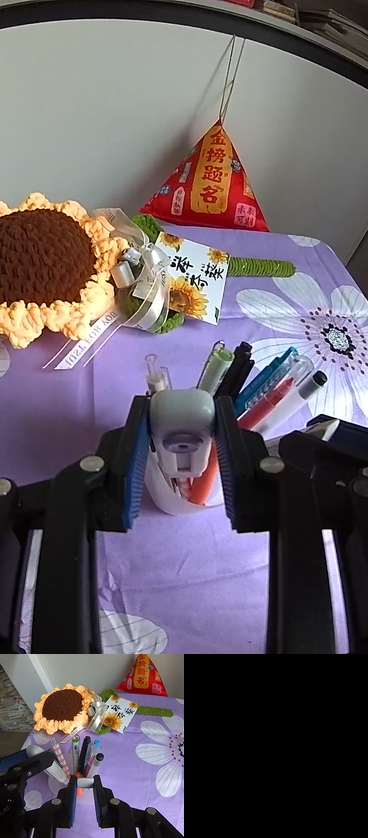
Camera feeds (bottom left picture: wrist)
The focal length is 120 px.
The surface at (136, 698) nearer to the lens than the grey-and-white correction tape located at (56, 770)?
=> no
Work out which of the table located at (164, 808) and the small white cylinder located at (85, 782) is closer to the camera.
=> small white cylinder
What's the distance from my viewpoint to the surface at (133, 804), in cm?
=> 20
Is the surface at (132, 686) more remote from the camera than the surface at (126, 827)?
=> yes
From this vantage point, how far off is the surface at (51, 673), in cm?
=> 57
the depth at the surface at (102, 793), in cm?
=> 9
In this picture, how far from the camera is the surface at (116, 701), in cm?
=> 32
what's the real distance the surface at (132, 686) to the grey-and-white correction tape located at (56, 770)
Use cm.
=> 43
